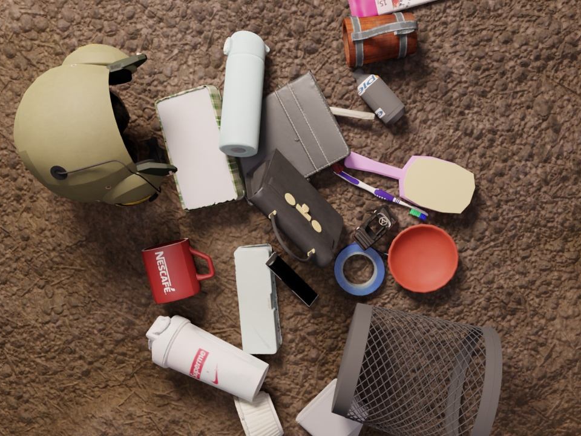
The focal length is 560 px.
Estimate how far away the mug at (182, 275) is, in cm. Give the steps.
Edge pixels: (147, 278), (212, 260)
Physical size across the line of sight ≈ 12.0 cm
Apparent size = √((212 − 147)² + (278 − 260)²) = 67 px
Distance from the camera = focal length × physical size ÷ apparent size = 560 × 12.0 ÷ 67 = 100.3 cm
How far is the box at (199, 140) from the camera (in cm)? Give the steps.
Edge pixels: (184, 90), (213, 205)
Physical size across the line of sight ≈ 20.7 cm
Apparent size = √((213 − 184)² + (205 − 90)²) = 119 px
Distance from the camera = focal length × physical size ÷ apparent size = 560 × 20.7 ÷ 119 = 97.4 cm
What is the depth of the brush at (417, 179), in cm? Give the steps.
Edge pixels: (345, 158), (472, 195)
Physical size across the line of sight ≈ 23.1 cm
Apparent size = √((472 − 345)² + (195 − 158)²) = 132 px
Distance from the camera = focal length × physical size ÷ apparent size = 560 × 23.1 ÷ 132 = 98.0 cm
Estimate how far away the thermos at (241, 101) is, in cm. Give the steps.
Edge pixels: (247, 30), (233, 156)
Physical size across the line of sight ≈ 21.2 cm
Apparent size = √((247 − 233)² + (156 − 30)²) = 127 px
Distance from the camera = focal length × physical size ÷ apparent size = 560 × 21.2 ÷ 127 = 93.5 cm
